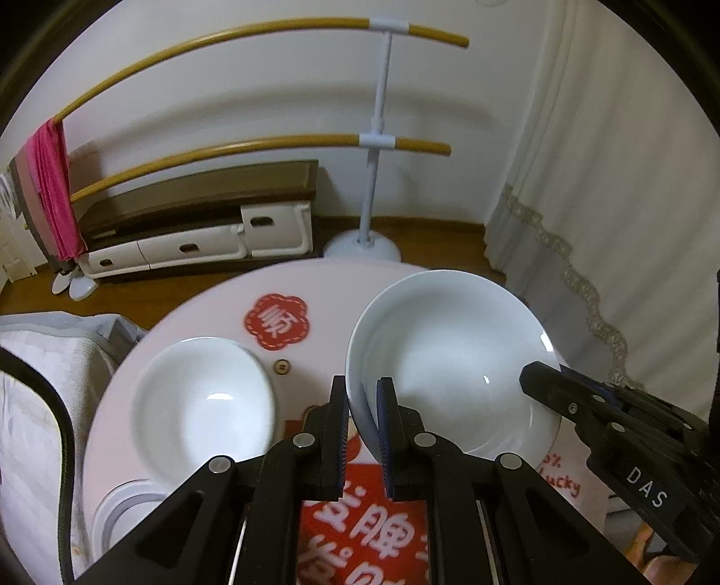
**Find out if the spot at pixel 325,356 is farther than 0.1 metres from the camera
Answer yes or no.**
Yes.

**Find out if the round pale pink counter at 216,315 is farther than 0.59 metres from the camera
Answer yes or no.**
No.

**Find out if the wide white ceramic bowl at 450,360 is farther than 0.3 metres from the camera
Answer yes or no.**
No.

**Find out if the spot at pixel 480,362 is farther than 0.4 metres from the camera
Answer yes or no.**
No.

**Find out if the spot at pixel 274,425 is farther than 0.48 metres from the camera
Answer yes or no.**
No.

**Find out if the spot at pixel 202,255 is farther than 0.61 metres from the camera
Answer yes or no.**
Yes.

